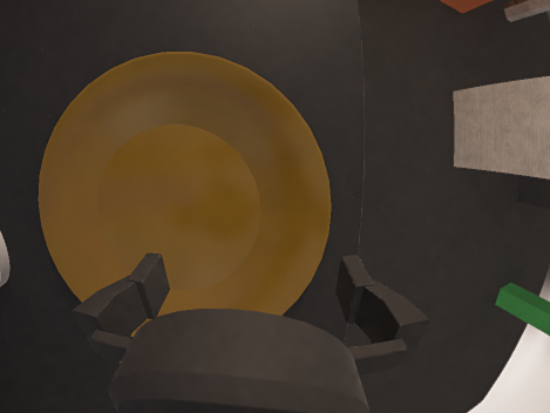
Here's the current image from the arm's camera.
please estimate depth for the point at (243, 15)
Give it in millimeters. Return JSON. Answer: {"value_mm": 162}
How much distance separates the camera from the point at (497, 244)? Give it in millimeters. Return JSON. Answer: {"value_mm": 1569}
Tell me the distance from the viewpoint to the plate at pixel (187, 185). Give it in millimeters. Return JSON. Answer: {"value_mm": 179}
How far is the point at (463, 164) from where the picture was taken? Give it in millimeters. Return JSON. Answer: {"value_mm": 1191}
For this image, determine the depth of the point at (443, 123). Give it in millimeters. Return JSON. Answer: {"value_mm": 1205}
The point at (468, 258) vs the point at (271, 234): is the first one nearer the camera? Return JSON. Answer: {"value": false}
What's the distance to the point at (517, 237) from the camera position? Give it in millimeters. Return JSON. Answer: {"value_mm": 1659}
